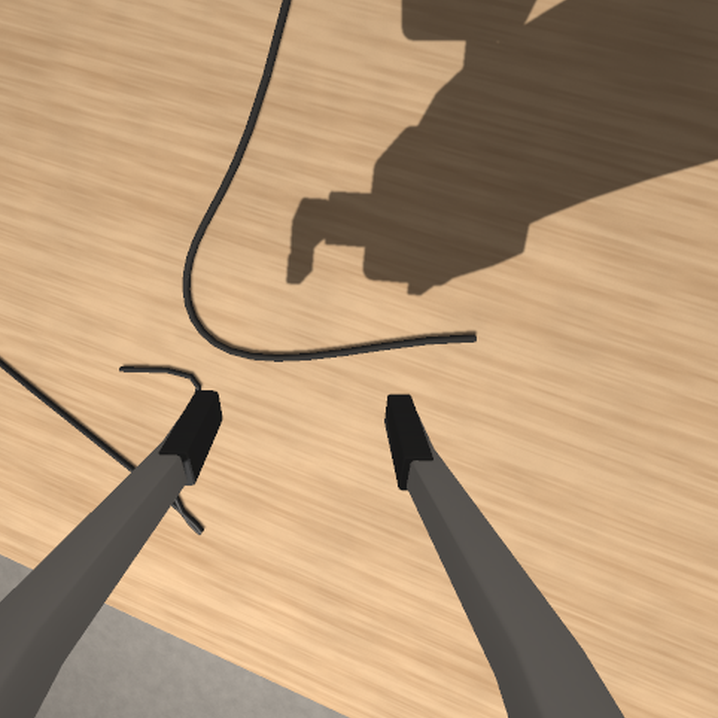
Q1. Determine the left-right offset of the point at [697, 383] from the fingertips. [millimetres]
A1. Right: 237 mm

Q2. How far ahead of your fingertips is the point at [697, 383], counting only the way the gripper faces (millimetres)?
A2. 59 mm

